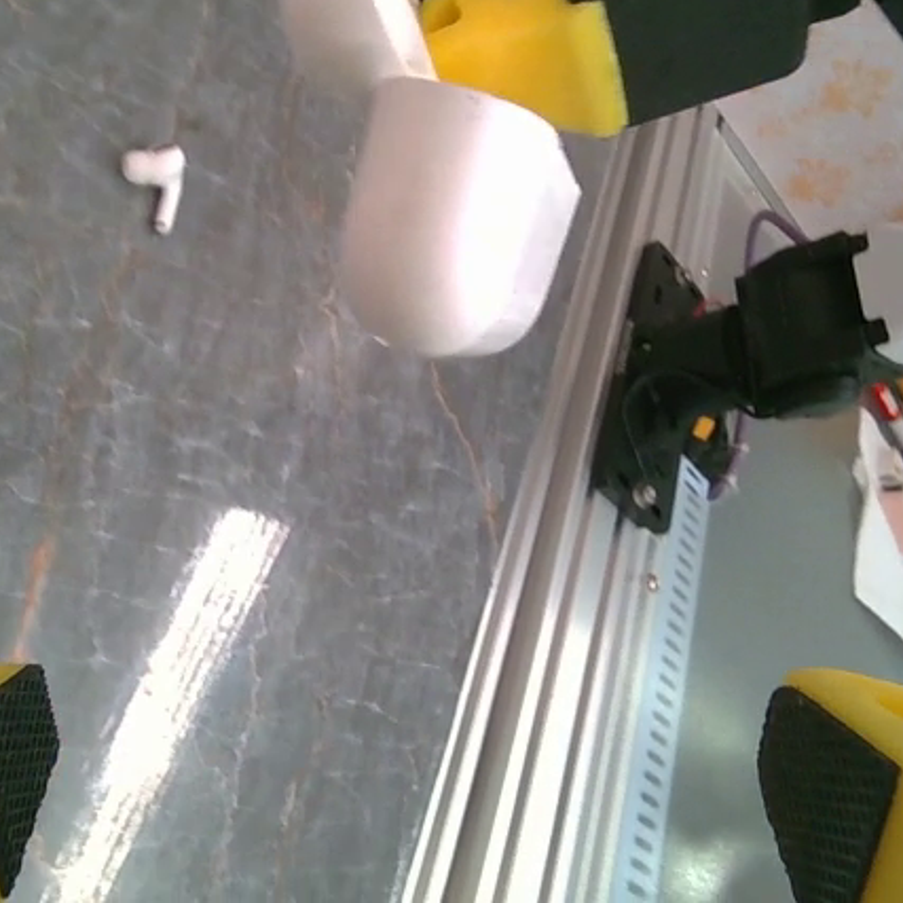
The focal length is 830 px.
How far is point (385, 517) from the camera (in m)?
0.362
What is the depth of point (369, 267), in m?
0.098
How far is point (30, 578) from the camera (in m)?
0.257
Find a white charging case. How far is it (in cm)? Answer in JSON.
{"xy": [464, 193], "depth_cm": 9.2}
